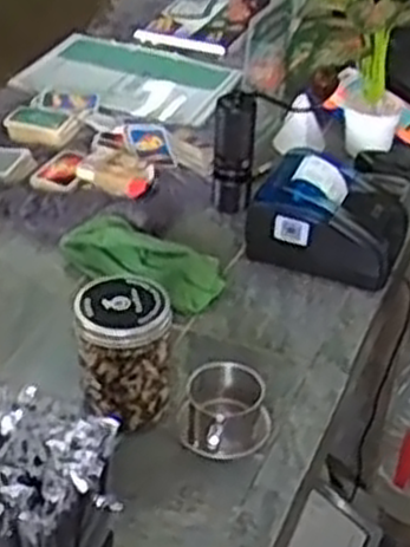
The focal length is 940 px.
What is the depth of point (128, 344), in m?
0.866
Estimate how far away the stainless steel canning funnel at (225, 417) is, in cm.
91.1
